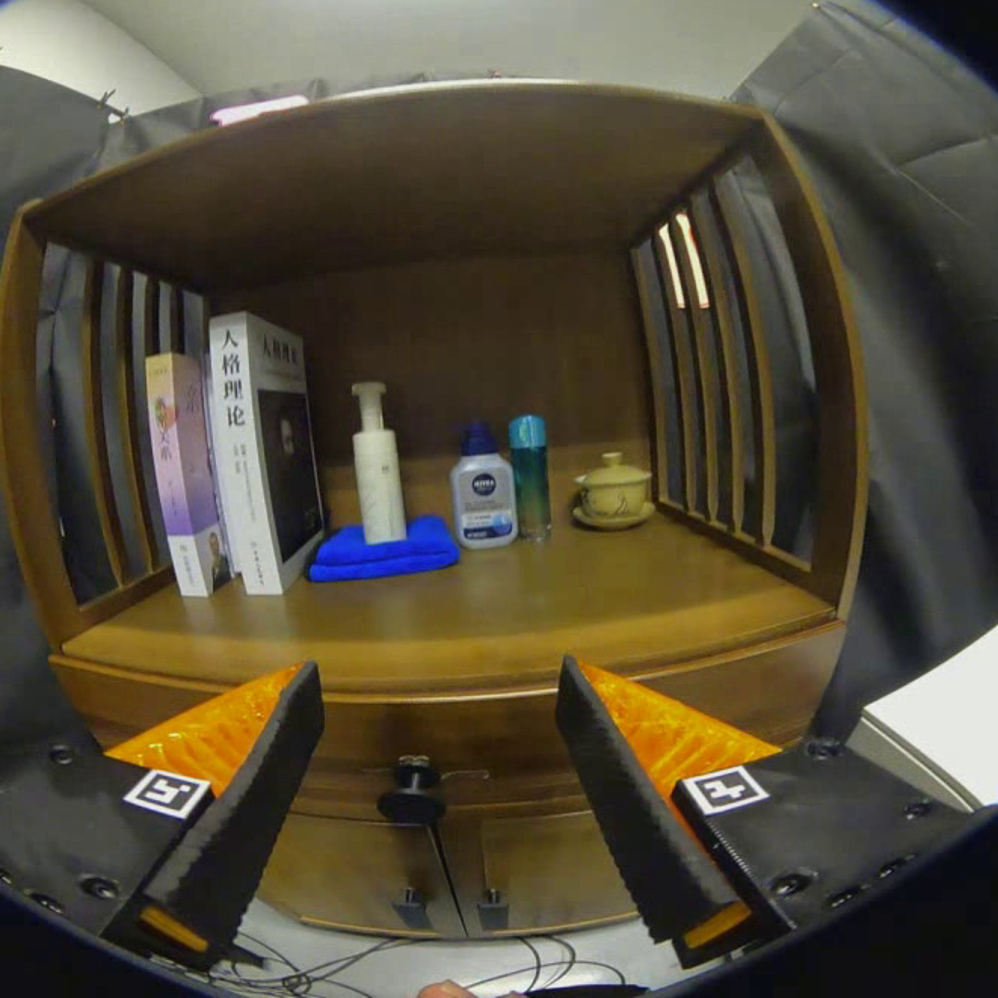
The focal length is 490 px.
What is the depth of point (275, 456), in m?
0.41
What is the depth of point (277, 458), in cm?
41.5
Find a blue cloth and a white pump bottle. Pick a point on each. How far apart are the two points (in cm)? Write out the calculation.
Blue cloth: at (425, 550), depth ~ 42.7 cm
White pump bottle: at (378, 467), depth ~ 47.3 cm
Gap in the image plane ~ 9.6 cm
Depth gap = 47.3 - 42.7 = 4.6 cm
Distance = sqrt(gap in the image plane**2 + depth gap**2) = sqrt(9.6**2 + 4.6**2) = 10.6 cm
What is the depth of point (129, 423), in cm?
38.5
